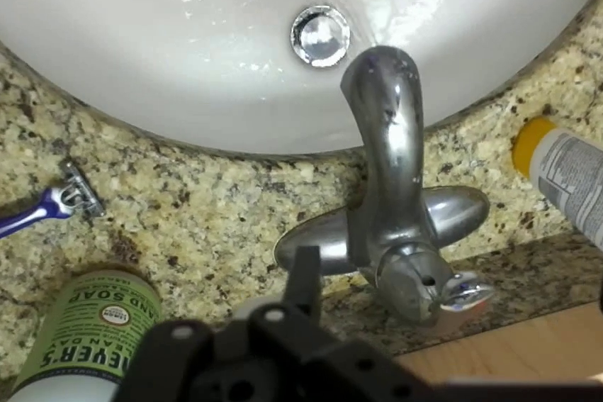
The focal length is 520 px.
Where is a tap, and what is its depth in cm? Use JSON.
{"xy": [379, 238], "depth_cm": 32.7}
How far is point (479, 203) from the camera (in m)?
0.38
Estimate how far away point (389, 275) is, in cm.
31.9
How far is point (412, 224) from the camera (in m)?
0.32
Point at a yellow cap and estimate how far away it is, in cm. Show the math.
Location: (536, 128)
Edges: (516, 169), (544, 117)
Span in the image = sqrt((544 - 516)**2 + (169 - 117)**2) = 59 px
Physical span ~ 4.1 cm
Distance from the camera = focal length * physical span / span in the image = 520 * 4.1 / 59 = 36.1 cm
